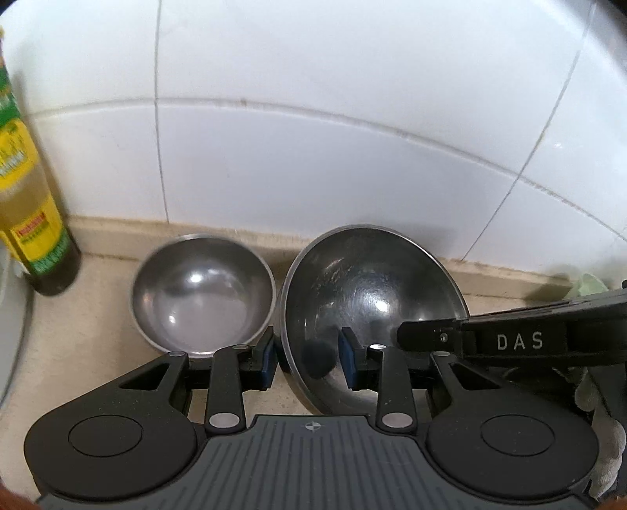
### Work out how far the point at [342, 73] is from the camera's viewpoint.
17 cm

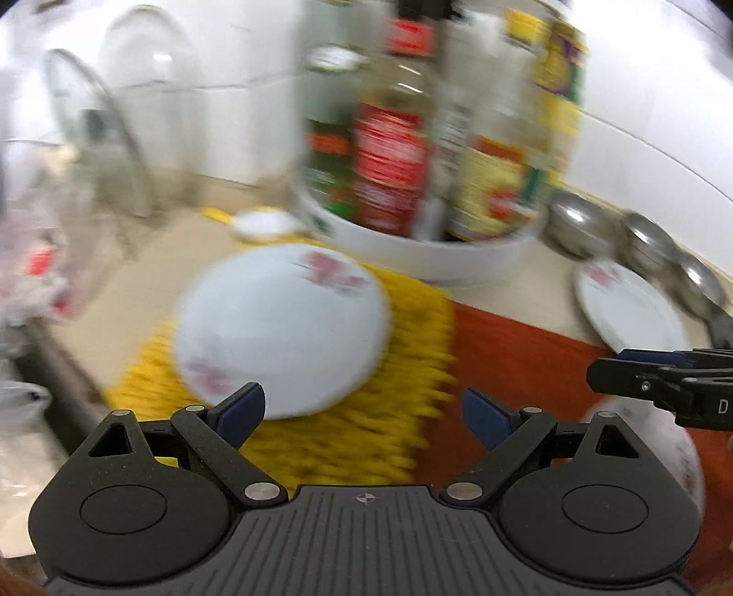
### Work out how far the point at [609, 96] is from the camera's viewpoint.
32 cm

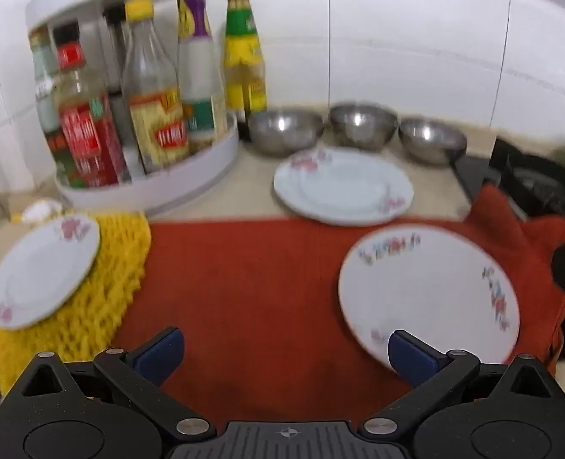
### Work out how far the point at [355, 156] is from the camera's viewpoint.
46 cm

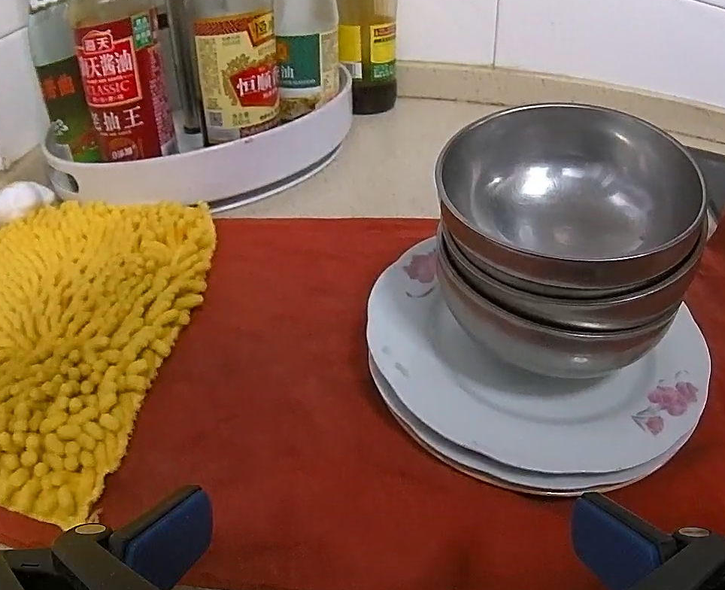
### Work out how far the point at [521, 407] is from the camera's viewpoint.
24 cm

